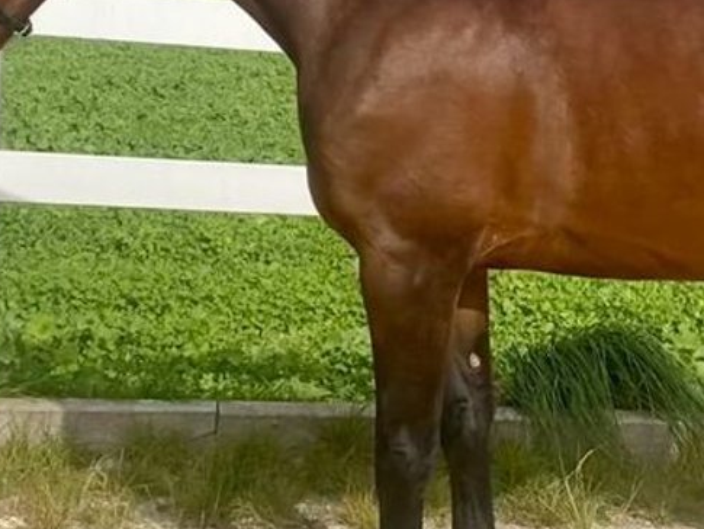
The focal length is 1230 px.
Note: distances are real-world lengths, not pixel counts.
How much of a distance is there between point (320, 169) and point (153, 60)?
2195cm

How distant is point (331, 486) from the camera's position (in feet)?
14.4

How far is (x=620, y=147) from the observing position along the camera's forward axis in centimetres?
298

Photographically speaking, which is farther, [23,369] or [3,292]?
[3,292]

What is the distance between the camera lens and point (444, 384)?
11.3 ft

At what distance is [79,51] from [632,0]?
22.9 meters

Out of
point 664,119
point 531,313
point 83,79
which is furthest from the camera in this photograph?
point 83,79

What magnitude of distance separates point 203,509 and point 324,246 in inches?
199

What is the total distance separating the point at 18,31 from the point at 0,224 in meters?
6.76

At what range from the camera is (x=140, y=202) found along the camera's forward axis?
4571mm

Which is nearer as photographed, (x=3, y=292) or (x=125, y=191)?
(x=125, y=191)

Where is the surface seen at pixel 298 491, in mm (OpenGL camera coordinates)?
(-166, -752, -4351)

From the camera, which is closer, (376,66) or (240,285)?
(376,66)

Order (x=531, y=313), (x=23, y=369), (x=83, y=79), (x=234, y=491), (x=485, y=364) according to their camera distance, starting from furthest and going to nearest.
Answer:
(x=83, y=79) > (x=531, y=313) > (x=23, y=369) > (x=234, y=491) > (x=485, y=364)

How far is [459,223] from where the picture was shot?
302cm

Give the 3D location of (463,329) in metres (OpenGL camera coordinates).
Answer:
(0.32, -0.18, -3.52)

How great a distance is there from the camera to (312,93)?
121 inches

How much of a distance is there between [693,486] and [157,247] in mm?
5214

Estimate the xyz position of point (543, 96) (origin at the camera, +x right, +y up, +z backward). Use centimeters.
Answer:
(47, 41, -299)

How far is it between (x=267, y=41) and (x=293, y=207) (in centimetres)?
63

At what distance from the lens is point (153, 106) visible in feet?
57.1

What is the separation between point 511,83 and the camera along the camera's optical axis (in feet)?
9.77

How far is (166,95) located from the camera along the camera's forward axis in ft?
62.4
